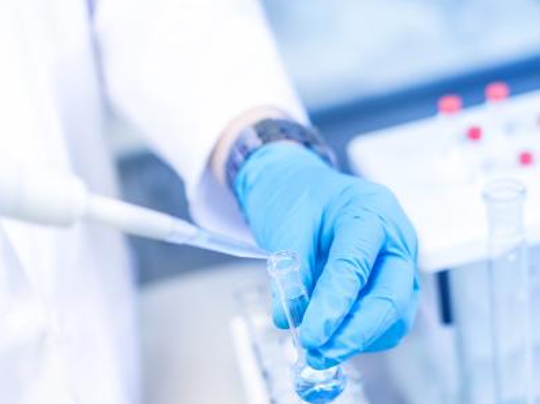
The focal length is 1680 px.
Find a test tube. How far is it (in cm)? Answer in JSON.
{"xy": [293, 317], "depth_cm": 91.4}
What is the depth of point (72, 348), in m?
1.05
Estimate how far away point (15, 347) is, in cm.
102.0
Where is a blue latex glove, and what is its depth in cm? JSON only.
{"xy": [335, 249], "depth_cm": 92.7}
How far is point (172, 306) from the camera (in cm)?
125.2
